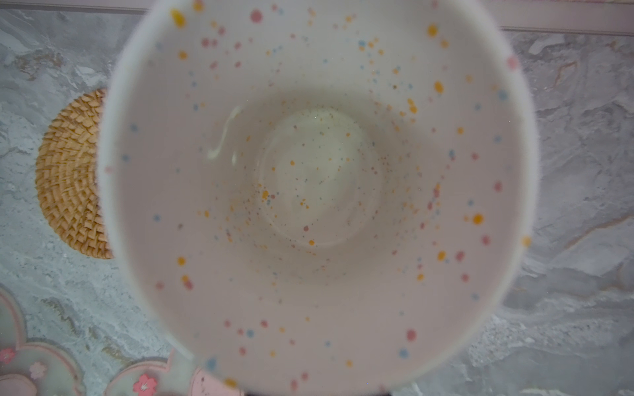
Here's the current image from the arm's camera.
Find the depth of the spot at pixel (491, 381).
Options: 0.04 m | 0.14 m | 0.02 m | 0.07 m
0.14 m
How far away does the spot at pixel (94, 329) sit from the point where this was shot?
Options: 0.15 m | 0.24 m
0.15 m
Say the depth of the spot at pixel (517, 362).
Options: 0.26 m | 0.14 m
0.14 m
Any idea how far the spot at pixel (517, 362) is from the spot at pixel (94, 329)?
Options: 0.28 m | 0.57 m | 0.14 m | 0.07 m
0.28 m
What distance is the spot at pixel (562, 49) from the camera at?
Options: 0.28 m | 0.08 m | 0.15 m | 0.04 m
0.15 m
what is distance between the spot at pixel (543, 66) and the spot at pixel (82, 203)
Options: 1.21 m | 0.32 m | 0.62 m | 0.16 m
0.32 m
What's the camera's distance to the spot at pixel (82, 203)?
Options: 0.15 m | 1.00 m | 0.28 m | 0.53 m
0.15 m
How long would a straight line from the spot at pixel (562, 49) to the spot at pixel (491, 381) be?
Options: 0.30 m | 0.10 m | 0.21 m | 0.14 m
0.21 m
